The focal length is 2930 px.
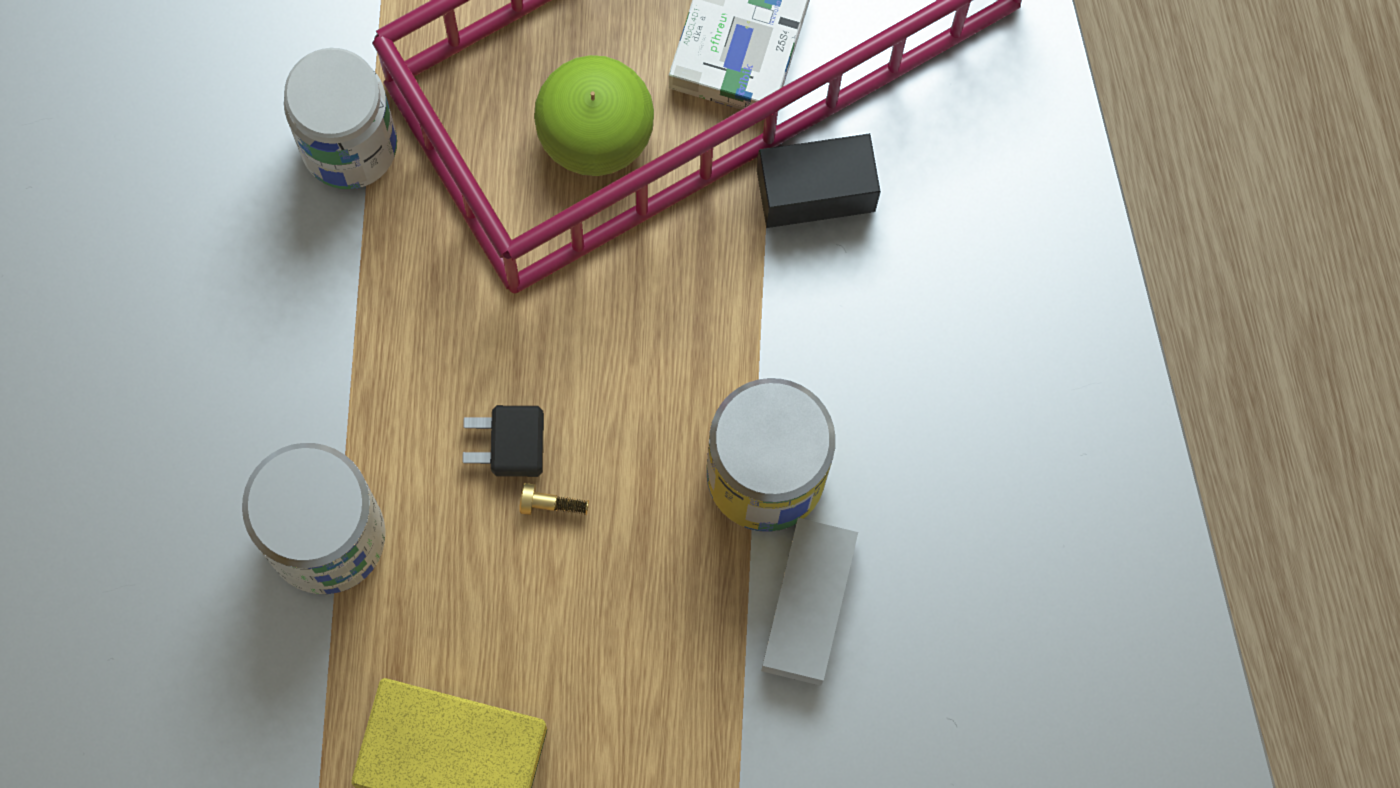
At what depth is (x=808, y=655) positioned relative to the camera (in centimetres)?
176.5

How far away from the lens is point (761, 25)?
6.069 feet

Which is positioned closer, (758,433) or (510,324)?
(758,433)

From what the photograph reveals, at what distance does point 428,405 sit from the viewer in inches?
71.73

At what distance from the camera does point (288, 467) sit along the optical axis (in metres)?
1.700

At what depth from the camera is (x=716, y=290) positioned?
1.840 m

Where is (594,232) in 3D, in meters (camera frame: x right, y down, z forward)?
(-0.066, -0.101, 1.834)

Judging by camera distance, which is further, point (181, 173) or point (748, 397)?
point (181, 173)

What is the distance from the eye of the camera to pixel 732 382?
71.96 inches

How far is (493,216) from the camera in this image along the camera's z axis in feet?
5.766

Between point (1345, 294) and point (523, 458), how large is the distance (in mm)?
1267

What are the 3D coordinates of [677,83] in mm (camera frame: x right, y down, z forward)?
(-14, -196, 1853)

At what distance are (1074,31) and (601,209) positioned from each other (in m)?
0.345

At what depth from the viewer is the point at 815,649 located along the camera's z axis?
69.51 inches

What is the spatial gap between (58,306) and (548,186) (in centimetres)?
31.6

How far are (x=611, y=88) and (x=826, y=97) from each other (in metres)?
0.141
